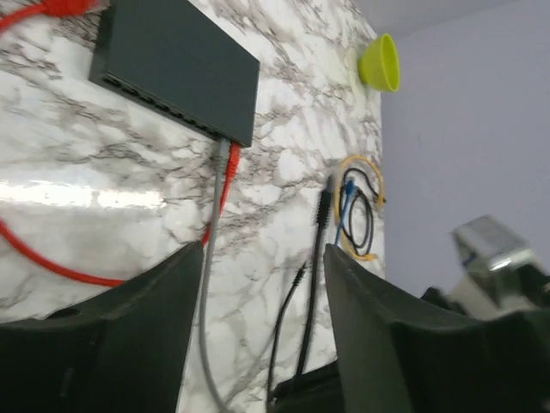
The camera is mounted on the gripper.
pixel (83, 72)–the switch at (176, 60) distance:
7.1 centimeters
pixel (229, 296)–the plug at (225, 154) distance:
14.7 centimeters
pixel (326, 383)–pixel (485, 359) distance:
19.2 centimeters
